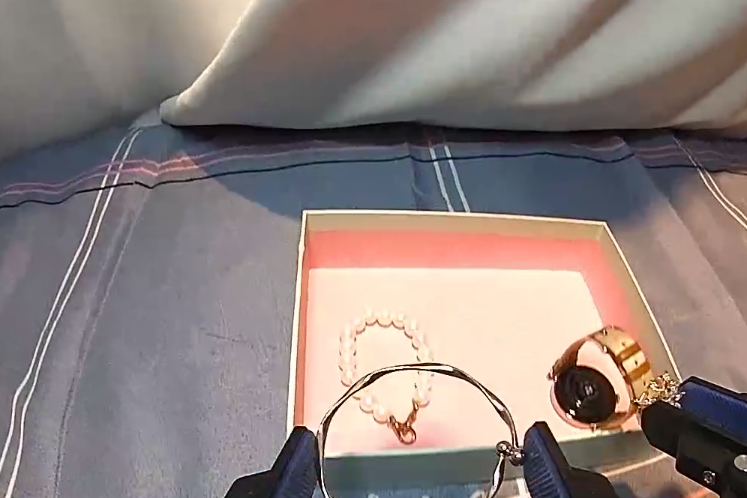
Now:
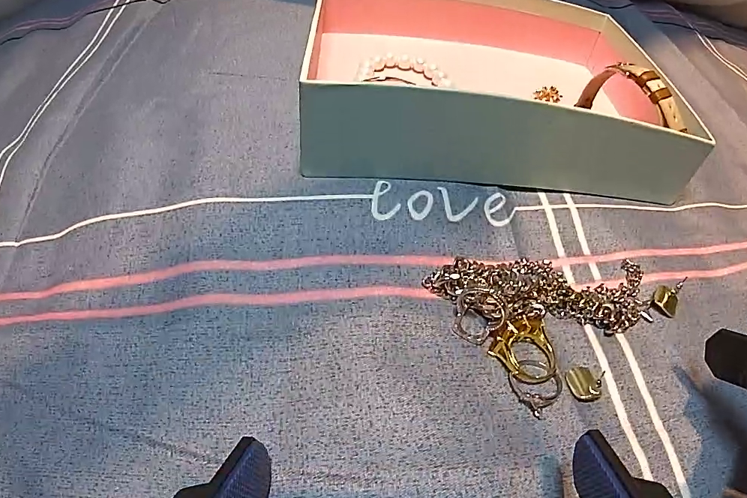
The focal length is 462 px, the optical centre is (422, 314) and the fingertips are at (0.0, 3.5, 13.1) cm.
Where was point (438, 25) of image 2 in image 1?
[425, 255]
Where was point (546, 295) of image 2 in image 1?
out of view
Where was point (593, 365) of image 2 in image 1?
out of view
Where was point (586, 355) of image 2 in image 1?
out of view
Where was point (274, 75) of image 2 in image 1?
[264, 341]
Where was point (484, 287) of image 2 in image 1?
out of view
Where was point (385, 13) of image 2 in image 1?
[369, 250]
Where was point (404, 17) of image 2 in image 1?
[389, 252]
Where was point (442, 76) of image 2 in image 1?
[423, 342]
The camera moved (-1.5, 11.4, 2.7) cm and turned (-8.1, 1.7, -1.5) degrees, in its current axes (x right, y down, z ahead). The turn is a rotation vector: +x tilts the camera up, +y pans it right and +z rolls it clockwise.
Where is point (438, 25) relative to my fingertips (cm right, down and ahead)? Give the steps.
Match in image 1: (425, 255)
Lens distortion: too large to triangulate
Depth by eye ≈ 26.5 cm
Right of the camera ≈ 1.1 cm
Down from the camera ≈ -19.3 cm
From the fingertips = (right, down, depth) − fingertips = (1.1, -19.3, 26.5) − (0.0, 3.5, 13.1) = (1.1, -22.8, 13.4) cm
Would closing now pinch that exact spot? no
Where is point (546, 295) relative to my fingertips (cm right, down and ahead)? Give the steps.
Match in image 1: out of view, so can't triangulate
Depth by eye ≈ 17.9 cm
Right of the camera = (x − centre x) × depth / focal length = (546 − 422) × 17.9 / 462 = 4.8 cm
Down from the camera = (y − centre y) × depth / focal length = (295 − 314) × 17.9 / 462 = -0.7 cm
From the fingertips = (right, down, depth) − fingertips = (4.8, -0.7, 17.9) − (0.0, 3.5, 13.1) = (4.8, -4.2, 4.8) cm
Would closing now pinch that exact spot? no
